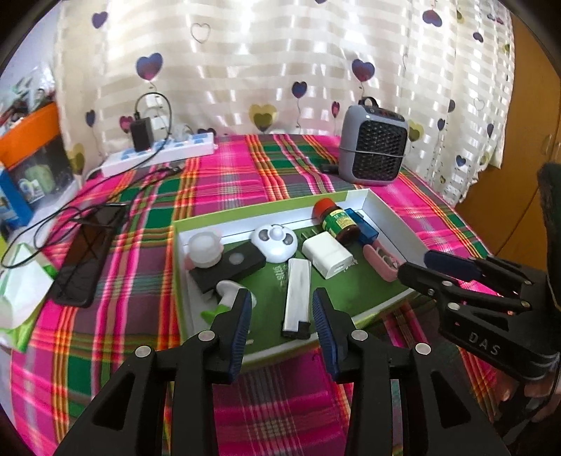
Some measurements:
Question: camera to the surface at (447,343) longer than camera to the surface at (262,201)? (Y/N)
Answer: N

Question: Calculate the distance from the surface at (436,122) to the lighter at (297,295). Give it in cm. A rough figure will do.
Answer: Roughly 72 cm

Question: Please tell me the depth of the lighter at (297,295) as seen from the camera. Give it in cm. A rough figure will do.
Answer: Roughly 17 cm

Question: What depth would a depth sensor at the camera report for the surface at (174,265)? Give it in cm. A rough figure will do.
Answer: Roughly 16 cm

